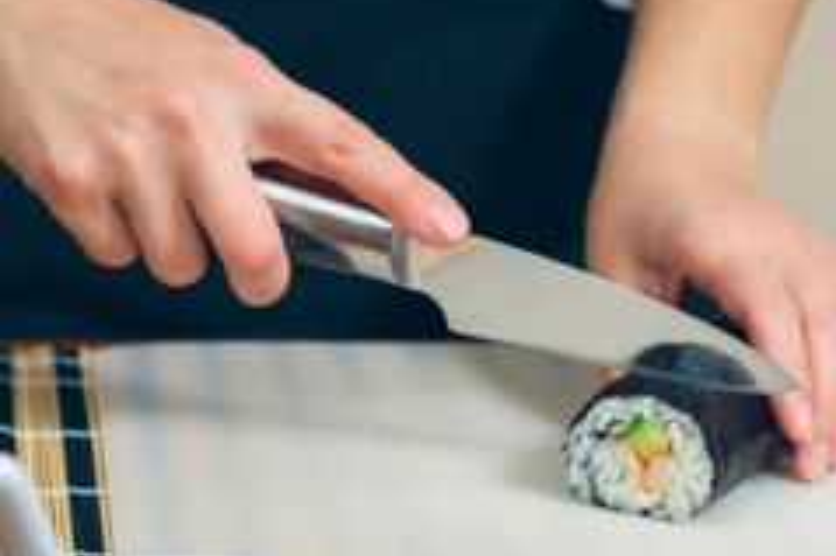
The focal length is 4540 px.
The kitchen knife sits 1.70 metres from the camera.
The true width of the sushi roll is 0.05 metres.
